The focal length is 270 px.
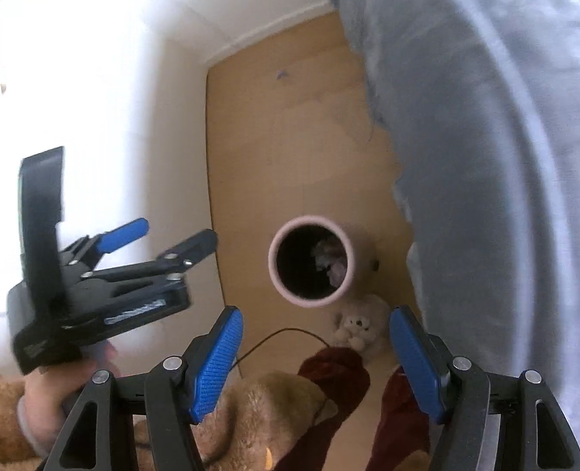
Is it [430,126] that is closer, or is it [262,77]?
[430,126]

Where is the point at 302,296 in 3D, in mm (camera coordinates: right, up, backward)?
(24, -126, -539)

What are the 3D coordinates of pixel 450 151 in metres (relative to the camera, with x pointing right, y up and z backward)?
(0.089, 0.048, -0.124)

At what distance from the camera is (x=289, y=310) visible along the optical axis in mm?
759

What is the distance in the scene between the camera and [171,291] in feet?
0.374

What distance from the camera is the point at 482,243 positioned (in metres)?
0.108

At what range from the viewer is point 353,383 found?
1.510 feet

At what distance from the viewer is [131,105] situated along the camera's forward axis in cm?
66.2

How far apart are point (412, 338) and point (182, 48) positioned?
1237mm

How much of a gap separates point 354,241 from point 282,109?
0.541 m

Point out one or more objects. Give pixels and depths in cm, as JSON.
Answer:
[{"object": "bin", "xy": [311, 260], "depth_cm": 67.6}, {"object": "small plush bear", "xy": [356, 327], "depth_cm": 61.5}, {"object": "floor", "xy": [283, 73], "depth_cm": 80.7}, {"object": "grey blanket", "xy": [505, 161], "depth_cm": 9.3}]

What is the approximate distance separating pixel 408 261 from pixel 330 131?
1.440 ft

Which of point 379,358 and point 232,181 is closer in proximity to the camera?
point 379,358

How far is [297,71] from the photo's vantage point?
780 millimetres

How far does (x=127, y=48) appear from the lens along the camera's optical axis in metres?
0.621

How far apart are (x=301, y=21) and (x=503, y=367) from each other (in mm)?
1145

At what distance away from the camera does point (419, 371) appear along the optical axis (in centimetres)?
7.3
